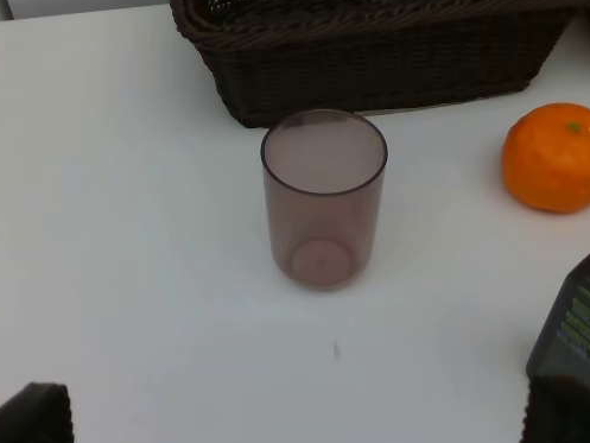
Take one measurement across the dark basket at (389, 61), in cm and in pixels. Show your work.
Actual span ≈ 26.9 cm
Edge pixels: (179, 32), (562, 32)
Span in the image = 562 - 179 = 383 px
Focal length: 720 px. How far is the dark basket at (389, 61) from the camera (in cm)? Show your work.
Depth = focal length · actual span / span in the image = 720 · 26.9 / 383 = 50.6 cm
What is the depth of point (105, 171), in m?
0.53
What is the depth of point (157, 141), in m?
0.55
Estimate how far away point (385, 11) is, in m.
0.47
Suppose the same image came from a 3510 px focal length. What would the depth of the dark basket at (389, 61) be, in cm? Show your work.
Depth = focal length · actual span / span in the image = 3510 · 26.9 / 383 = 246.5 cm
